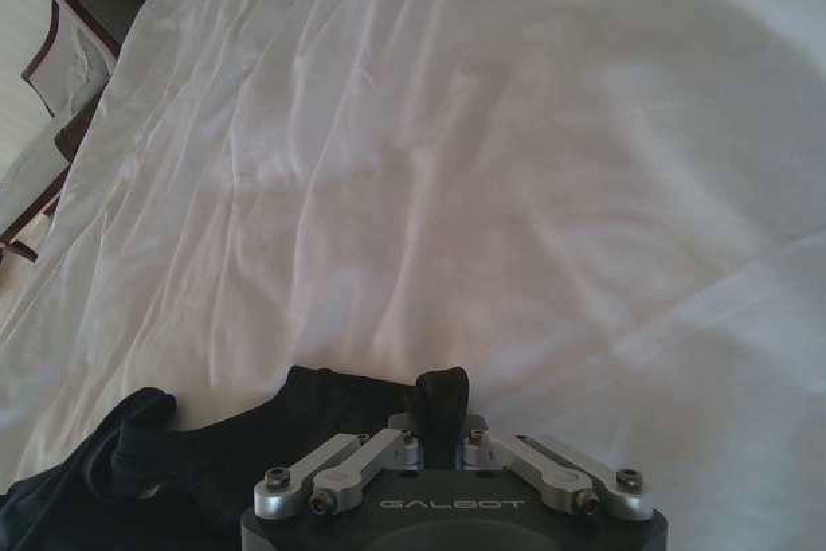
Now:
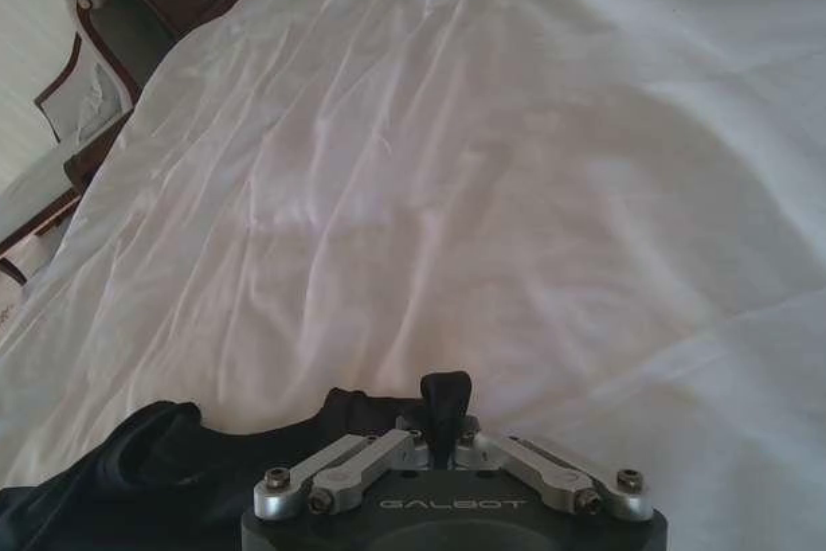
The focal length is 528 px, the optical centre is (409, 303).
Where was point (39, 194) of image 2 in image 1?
[41, 172]
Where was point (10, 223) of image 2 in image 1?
[18, 204]
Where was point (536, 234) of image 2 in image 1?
[542, 164]
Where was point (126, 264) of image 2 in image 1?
[114, 237]
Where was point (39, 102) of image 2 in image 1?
[27, 77]
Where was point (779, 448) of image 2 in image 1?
out of view
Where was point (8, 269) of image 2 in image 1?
[23, 251]
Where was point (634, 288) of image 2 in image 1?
[662, 218]
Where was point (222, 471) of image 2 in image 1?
[214, 455]
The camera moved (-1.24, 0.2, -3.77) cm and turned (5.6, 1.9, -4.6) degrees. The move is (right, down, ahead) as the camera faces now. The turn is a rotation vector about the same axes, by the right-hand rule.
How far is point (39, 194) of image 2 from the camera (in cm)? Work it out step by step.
Match in image 1: (41, 172)
Lens distortion: small
Corrected for the turn = (41, 172) rotated by (-5.6, -1.9, 4.6) degrees = (33, 194)
Shift in x = 33 - 39 = -6 px, too small to triangulate
Depth by eye ≈ 295.3 cm
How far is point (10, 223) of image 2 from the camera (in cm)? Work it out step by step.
Match in image 1: (18, 204)
Lens distortion: small
Corrected for the turn = (18, 204) rotated by (-5.6, -1.9, 4.6) degrees = (4, 223)
Shift in x = 4 - 10 = -6 px, too small to triangulate
Depth by eye ≈ 305.6 cm
